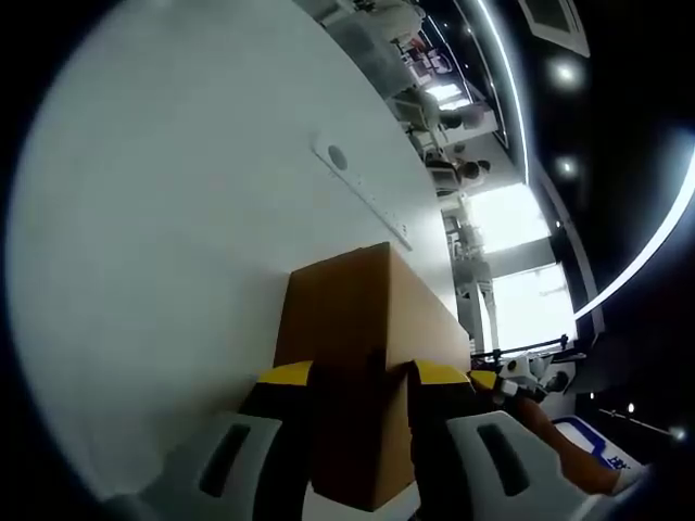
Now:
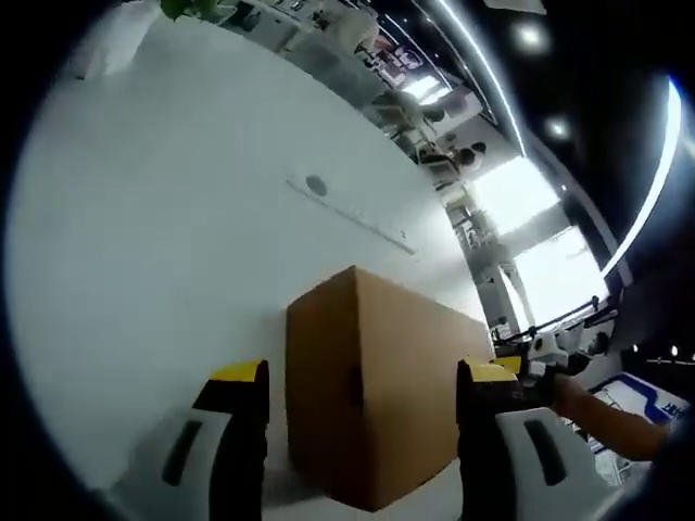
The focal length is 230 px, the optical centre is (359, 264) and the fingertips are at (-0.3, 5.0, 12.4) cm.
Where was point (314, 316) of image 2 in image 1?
[328, 285]
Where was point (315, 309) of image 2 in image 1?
[331, 279]
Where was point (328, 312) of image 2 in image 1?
[348, 283]
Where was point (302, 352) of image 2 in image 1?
[304, 321]
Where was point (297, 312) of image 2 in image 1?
[304, 278]
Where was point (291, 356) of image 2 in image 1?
[286, 325]
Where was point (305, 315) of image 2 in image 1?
[315, 283]
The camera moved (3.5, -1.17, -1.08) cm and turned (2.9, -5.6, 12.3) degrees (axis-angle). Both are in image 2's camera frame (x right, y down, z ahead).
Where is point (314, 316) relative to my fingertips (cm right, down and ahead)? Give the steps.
Same point in image 1: (328, 285)
Lens distortion: small
Without the rotation = (328, 285) rotated by (-2.9, 5.6, -12.3) degrees = (357, 300)
Shift in x = 357 - 314 = 43 px
Pixels from centre = 357 - 359 = -2 px
Depth = (focal length * move right - pixels from centre * move ahead) / shift = (230 * 3.5 - (-2) * (-1.08)) / 43 = (805 - 2.16) / 43 = 802.84 / 43 = 18.7 cm
Right of the camera ~ -3.8 cm
Down from the camera ~ 4.4 cm
From the fingertips = (right, down, depth) - fingertips = (-3.8, 4.4, 18.7) - (-0.3, 5.0, 12.4) = (-3.5, -0.6, 6.3) cm
Would closing now pinch that exact spot? no
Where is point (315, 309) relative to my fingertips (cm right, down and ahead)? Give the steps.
Same point in image 1: (331, 279)
Lens distortion: small
Without the rotation = (331, 279) rotated by (-2.9, 5.6, -12.3) degrees = (358, 294)
Shift in x = 358 - 315 = 43 px
Pixels from centre = 358 - 359 = -1 px
Depth = (focal length * move right - pixels from centre * move ahead) / shift = (230 * 3.5 - (-1) * (-1.08)) / 43 = (805 - 1.08) / 43 = 803.92 / 43 = 18.7 cm
Right of the camera ~ -3.7 cm
Down from the camera ~ 3.8 cm
From the fingertips = (right, down, depth) - fingertips = (-3.7, 3.8, 18.7) - (-0.3, 5.0, 12.4) = (-3.4, -1.2, 6.3) cm
Would closing now pinch that exact spot? no
